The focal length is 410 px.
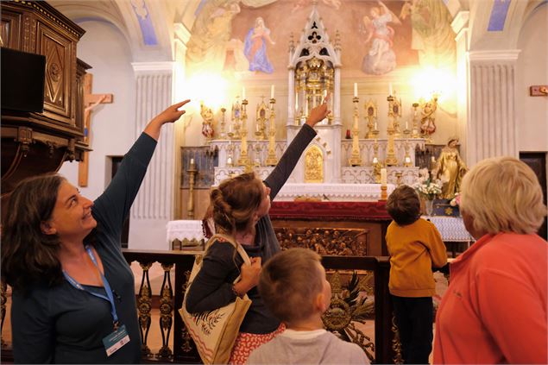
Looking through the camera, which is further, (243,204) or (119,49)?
(119,49)

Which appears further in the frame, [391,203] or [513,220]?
[391,203]

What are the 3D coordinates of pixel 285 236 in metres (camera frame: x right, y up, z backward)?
(0.16, -0.77, -5.75)

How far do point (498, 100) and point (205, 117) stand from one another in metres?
6.85

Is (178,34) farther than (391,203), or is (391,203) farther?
(178,34)

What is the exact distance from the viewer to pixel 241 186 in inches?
65.1

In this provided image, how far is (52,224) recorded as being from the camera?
151 cm

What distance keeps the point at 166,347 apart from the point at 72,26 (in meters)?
3.33

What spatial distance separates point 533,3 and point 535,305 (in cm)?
1094

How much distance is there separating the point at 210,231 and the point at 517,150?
29.3ft

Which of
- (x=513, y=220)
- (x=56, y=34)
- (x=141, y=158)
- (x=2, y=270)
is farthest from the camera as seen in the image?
(x=56, y=34)

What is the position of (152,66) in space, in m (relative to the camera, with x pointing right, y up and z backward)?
(-2.97, 2.85, -9.95)

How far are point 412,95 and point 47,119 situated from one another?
8.60m

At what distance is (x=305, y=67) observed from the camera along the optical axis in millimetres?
9742

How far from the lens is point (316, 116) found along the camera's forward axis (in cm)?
231

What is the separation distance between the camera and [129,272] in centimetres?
173

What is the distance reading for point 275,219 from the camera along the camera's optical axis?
5.83 metres

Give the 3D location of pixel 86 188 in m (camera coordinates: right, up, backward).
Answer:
(-5.00, -0.16, -10.87)

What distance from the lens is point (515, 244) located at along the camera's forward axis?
3.71ft

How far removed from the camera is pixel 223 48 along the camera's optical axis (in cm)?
1073

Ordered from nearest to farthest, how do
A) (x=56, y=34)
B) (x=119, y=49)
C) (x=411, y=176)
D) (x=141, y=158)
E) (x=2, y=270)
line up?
(x=2, y=270) → (x=141, y=158) → (x=56, y=34) → (x=411, y=176) → (x=119, y=49)

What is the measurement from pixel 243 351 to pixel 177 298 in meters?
1.51

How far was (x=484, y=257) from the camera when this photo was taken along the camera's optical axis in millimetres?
1123
